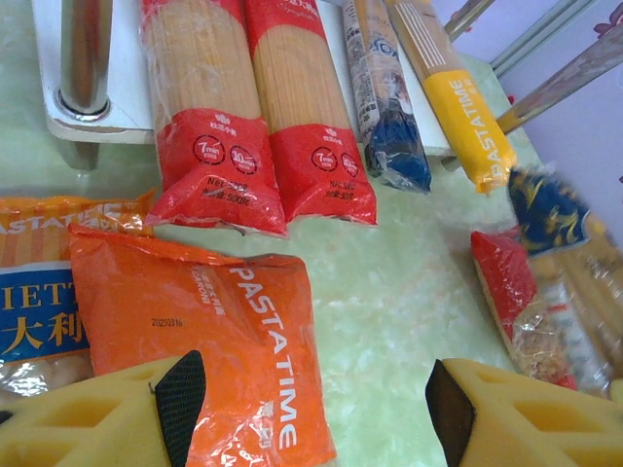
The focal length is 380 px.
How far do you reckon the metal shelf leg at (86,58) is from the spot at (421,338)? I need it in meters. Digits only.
0.358

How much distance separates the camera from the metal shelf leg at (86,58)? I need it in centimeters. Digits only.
19.9

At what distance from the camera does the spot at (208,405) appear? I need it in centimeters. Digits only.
19.0

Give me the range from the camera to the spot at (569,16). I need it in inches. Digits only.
27.5

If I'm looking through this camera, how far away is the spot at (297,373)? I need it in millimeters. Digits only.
246

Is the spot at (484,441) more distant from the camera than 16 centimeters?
nope

